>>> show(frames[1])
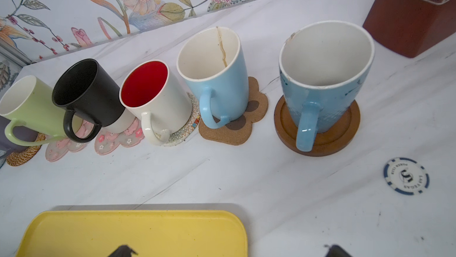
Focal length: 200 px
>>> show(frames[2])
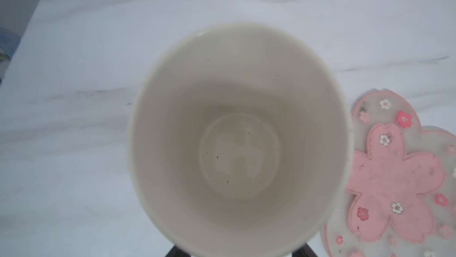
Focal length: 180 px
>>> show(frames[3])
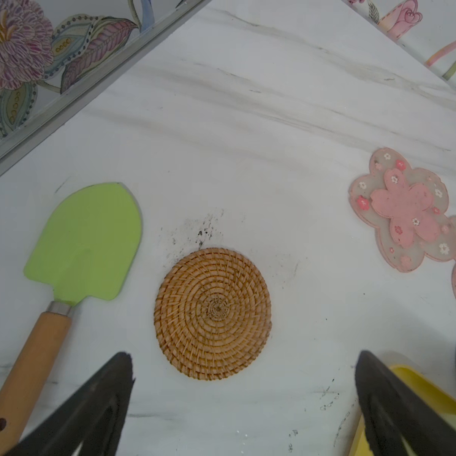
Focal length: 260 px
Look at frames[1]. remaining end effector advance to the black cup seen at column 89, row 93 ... 23.8 centimetres
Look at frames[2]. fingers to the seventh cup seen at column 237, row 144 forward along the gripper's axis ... 7.9 centimetres
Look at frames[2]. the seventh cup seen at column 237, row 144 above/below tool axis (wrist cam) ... 2.1 centimetres up
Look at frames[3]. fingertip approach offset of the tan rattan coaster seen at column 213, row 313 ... 11.3 centimetres
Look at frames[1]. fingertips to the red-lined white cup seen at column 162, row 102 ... 8.7 centimetres to the left, then 1.1 centimetres up, then 21.2 centimetres forward
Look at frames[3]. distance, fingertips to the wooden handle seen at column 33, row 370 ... 16.8 centimetres
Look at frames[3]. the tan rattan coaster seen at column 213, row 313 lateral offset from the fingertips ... 2.6 centimetres to the left
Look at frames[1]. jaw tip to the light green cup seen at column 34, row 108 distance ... 43.3 centimetres
